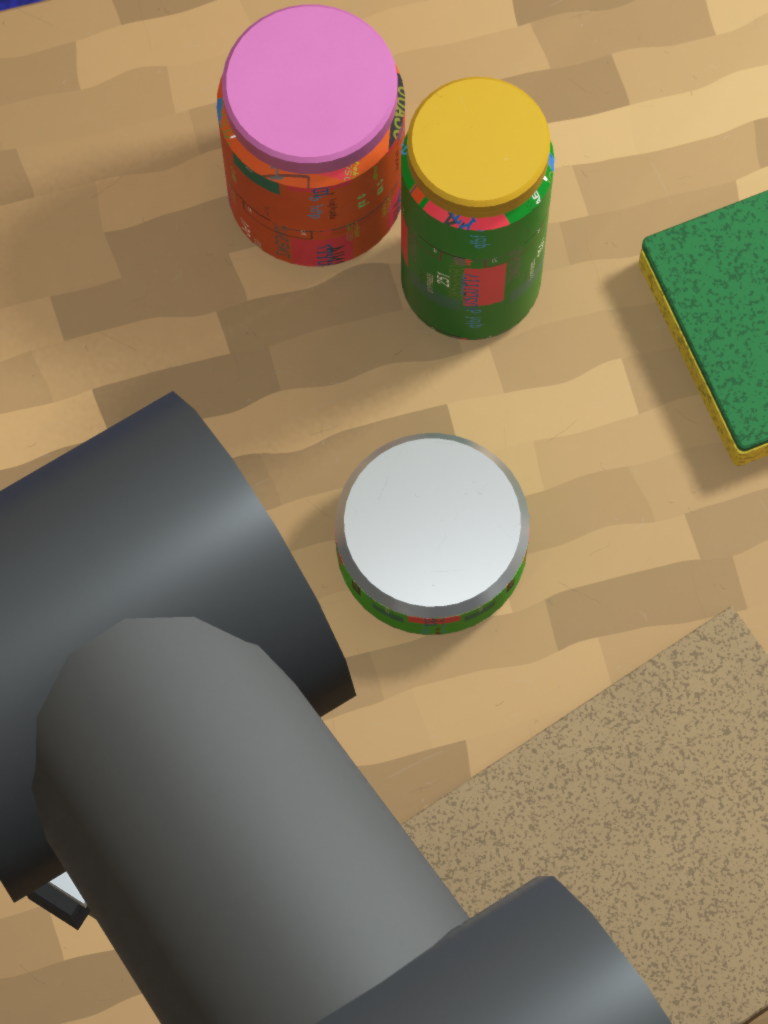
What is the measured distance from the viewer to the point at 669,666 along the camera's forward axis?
1.303m

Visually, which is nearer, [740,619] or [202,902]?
[202,902]

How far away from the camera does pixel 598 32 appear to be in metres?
1.426

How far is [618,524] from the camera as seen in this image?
4.427 ft

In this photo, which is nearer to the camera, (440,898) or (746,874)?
(440,898)

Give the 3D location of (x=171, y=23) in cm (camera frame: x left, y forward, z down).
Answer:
(10.1, 142.9, -23.1)

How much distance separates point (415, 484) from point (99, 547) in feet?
1.777

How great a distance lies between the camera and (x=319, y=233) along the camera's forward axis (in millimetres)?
1347

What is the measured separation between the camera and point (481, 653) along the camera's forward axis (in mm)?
1331

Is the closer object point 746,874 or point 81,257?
point 746,874

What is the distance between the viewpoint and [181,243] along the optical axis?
1.393m

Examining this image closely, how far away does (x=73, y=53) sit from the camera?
1.424 metres

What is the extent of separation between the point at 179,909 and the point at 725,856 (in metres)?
0.590

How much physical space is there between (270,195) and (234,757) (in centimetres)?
61.0

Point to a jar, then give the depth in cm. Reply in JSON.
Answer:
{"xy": [475, 207], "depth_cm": 123.8}

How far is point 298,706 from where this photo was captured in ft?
2.526

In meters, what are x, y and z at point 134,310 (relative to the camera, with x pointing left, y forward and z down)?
(0.114, 1.383, -0.092)

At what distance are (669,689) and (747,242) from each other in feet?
0.695
